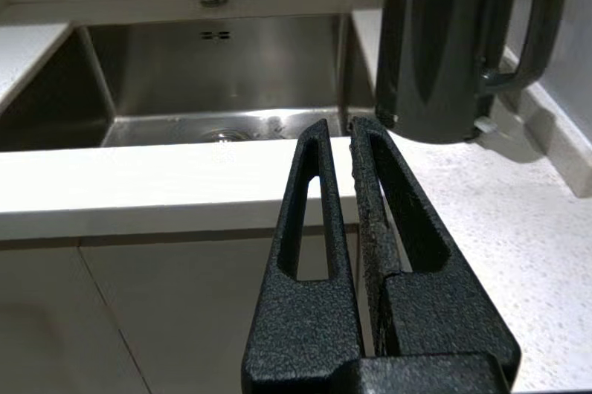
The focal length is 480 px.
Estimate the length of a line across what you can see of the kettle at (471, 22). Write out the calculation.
True size ≈ 16.4 cm
Opposite edges: (383, 15), (557, 30)
Size in pixels = √((557 - 383)² + (30 - 15)²) = 175 px
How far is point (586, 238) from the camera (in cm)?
41.9
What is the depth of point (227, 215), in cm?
47.8
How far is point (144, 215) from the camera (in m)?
0.476
